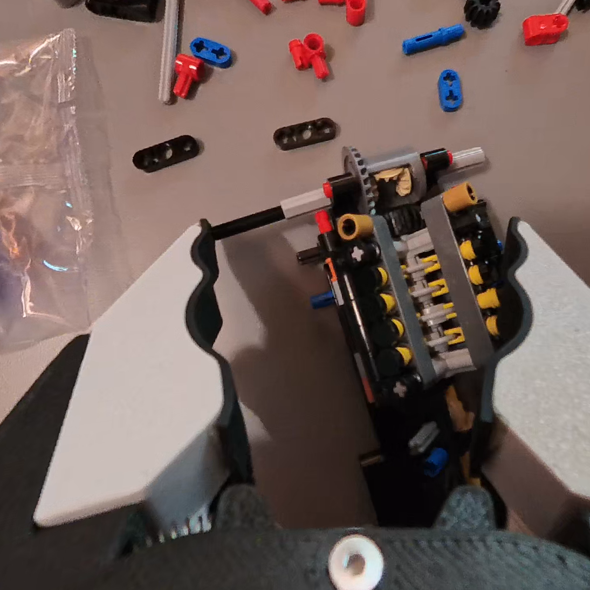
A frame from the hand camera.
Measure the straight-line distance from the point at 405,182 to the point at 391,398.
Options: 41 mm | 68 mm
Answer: 68 mm
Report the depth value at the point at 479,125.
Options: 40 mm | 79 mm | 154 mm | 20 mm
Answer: 154 mm
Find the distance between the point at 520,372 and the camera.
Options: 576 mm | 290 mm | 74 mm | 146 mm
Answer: 74 mm
